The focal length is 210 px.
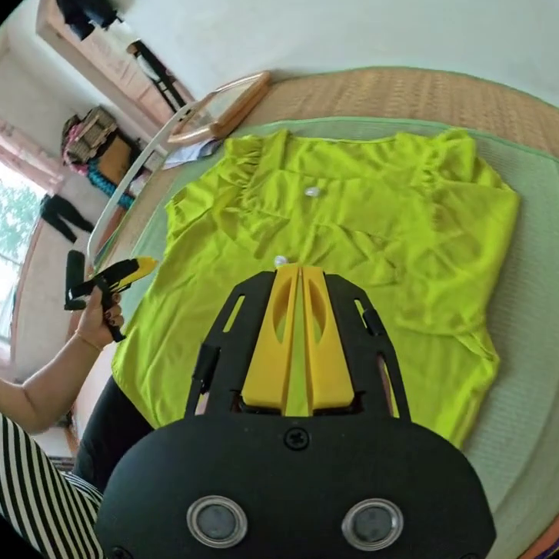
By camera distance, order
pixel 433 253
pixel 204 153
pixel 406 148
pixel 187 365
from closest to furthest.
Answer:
pixel 433 253 < pixel 406 148 < pixel 187 365 < pixel 204 153

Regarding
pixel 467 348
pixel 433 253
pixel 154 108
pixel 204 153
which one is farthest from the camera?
pixel 154 108

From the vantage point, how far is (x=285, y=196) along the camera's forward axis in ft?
1.30

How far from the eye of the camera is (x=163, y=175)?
2.566 ft

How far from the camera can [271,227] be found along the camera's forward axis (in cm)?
38.5

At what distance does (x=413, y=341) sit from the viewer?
22.4cm

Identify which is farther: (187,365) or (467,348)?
(187,365)

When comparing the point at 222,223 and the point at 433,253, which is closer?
the point at 433,253

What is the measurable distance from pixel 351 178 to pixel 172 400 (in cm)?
53.5

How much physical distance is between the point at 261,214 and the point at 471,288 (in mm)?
372

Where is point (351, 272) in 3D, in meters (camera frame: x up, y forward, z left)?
(0.010, 0.292, -0.101)

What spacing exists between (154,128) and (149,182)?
1448mm

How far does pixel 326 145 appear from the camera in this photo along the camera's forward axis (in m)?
0.39

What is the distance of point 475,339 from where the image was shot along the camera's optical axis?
0.18m

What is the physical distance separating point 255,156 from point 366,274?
392mm

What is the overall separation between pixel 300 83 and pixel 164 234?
26.87 inches

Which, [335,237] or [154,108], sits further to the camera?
[154,108]

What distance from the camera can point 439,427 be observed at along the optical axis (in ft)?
0.56

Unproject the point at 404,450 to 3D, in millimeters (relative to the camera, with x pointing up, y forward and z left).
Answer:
(-45, 39, -31)

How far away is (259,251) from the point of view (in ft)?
1.25

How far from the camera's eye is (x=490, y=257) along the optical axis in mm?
197

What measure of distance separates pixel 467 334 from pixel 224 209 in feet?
1.58

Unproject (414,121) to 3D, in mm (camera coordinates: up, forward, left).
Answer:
(331, 316, -276)
